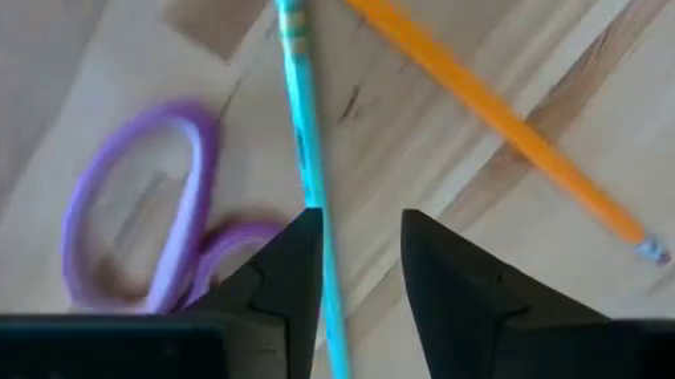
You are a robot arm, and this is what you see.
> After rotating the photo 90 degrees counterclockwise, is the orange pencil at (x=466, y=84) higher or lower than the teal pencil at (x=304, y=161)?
higher
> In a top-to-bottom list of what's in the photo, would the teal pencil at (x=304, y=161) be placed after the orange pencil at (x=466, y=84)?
yes
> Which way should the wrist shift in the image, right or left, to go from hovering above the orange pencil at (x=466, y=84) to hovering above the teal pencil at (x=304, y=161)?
left
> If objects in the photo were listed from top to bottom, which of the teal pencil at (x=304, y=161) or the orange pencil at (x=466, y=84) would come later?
the teal pencil
